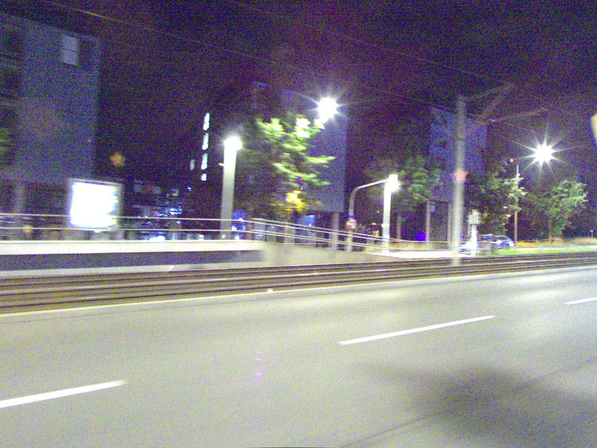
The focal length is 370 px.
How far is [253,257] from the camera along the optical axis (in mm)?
15741

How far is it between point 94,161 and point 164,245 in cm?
3577

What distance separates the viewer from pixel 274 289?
783 cm

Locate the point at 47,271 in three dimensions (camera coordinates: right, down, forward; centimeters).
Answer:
(-821, 150, 1190)

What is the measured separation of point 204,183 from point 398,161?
29959mm

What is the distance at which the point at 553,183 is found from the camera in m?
53.7

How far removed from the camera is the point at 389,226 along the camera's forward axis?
65167 mm

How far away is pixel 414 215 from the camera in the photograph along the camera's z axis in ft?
198

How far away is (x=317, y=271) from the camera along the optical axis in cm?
1285

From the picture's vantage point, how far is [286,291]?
26.1ft

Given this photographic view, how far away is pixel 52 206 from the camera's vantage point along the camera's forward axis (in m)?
39.2

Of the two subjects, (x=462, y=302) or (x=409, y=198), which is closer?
(x=462, y=302)

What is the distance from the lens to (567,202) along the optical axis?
53.3 metres

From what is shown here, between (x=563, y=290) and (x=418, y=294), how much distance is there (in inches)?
150

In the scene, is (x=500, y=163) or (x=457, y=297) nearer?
(x=457, y=297)

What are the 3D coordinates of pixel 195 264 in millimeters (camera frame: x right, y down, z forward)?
(-4071, 1515, 14409)

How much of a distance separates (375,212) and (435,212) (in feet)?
38.2

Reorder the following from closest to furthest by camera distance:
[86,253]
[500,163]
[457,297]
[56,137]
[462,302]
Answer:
[462,302] → [457,297] → [86,253] → [56,137] → [500,163]

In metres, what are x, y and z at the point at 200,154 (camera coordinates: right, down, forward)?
(-17.21, -11.76, 64.66)

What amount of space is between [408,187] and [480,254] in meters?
15.6

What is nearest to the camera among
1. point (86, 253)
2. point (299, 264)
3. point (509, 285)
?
point (509, 285)

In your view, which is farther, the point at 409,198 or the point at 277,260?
the point at 409,198

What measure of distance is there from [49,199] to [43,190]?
1036 mm
